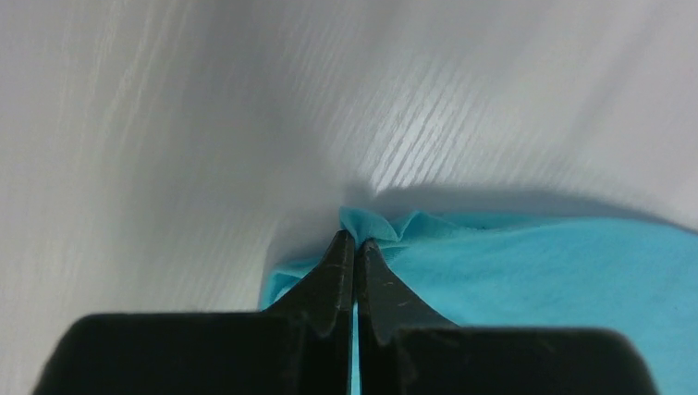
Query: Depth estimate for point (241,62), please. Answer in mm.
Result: About 121 millimetres.
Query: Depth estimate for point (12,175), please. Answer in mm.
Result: About 128 millimetres.
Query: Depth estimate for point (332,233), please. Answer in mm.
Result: About 155 millimetres.
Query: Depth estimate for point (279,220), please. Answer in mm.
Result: About 149 millimetres.
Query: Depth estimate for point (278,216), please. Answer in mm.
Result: About 149 millimetres.
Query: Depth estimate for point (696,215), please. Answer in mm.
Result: About 177 millimetres.
